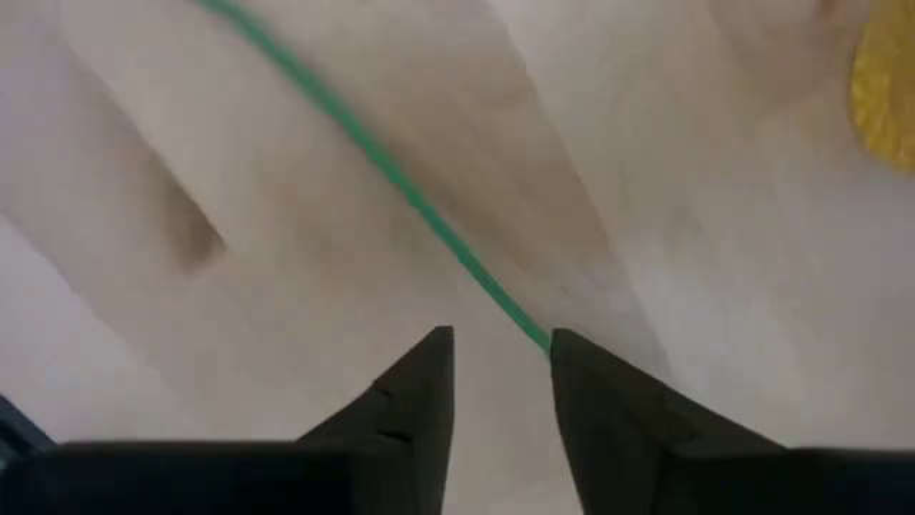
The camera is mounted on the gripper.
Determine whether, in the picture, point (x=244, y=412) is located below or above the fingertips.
below
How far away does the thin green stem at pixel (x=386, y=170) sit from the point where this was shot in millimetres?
about 121 mm
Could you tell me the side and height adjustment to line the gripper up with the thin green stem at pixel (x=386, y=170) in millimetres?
30 mm left / 35 mm up
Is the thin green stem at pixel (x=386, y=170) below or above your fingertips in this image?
above
